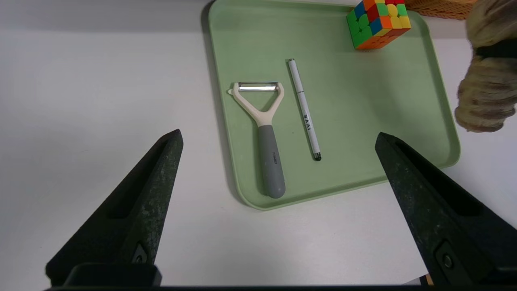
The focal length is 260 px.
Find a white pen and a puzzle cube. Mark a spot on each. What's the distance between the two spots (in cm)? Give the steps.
White pen: pixel (304, 108), depth: about 33.9 cm
Puzzle cube: pixel (377, 22), depth: about 34.9 cm
Gap across the image: about 15.7 cm
Depth gap = 34.9 - 33.9 = 1.0 cm
Straight-line distance = sqrt(gap across the image^2 + depth gap^2) = sqrt(15.7^2 + 1.0^2) = 15.7 cm
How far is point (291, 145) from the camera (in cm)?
33.1
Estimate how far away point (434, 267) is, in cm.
8.4
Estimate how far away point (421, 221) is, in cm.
9.0
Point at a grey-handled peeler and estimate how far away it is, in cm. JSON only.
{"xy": [262, 129], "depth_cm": 30.7}
